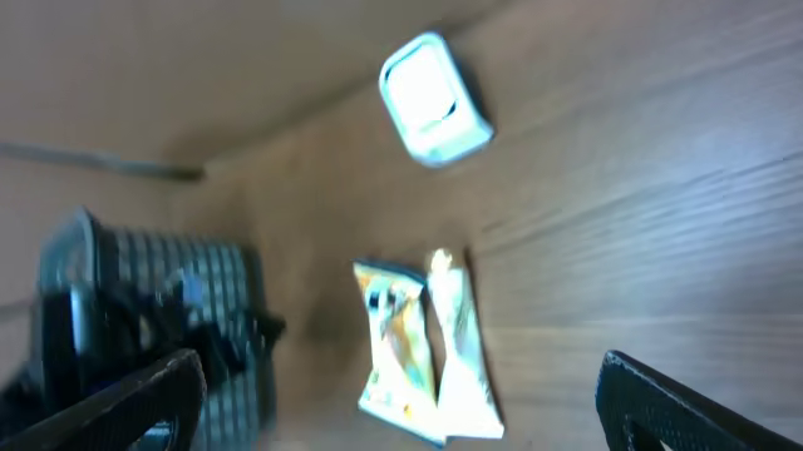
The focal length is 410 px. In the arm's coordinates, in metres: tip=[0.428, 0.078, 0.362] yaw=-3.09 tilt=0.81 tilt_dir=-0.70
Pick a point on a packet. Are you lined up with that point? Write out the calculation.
Packet: pixel (397, 400)
Spot straight below the gripper: (634, 290)
Offset right in the image ≈ -0.257 m
Offset up in the image ≈ -0.146 m
Image right, in the arm's axes = (cos(yaw), sin(yaw)) = (cos(-3.09), sin(-3.09)) = (-0.999, -0.052)
Image up, in the arm's axes = (-sin(yaw), cos(yaw)) = (0.052, -0.999)
Move = offset right · image right + offset up · image up = -0.257 · (-0.999, -0.052) + (-0.146) · (0.052, -0.999) = (0.249, 0.159) m
New position = tip + move = (0.428, 0.078) + (0.249, 0.159) = (0.677, 0.237) m
Length of the move = √(0.249² + 0.159²) = 0.295 m
Lined up (within 0.02 m)? 0.295 ≥ 0.02, so no
